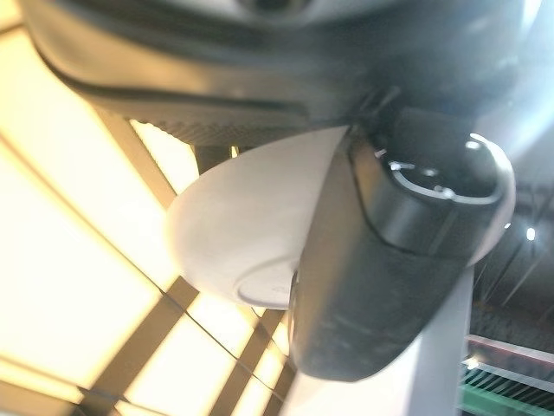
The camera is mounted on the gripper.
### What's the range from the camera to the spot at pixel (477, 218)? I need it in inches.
Its depth is about 1.9 in.

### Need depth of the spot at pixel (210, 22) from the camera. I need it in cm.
4.6 cm, roughly.

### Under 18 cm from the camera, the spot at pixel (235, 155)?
Yes

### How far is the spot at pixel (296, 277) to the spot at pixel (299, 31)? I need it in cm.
approx 6.3 cm

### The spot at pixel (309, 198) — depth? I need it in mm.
Close to 66 mm.

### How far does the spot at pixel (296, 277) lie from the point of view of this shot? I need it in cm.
8.3 cm or so.

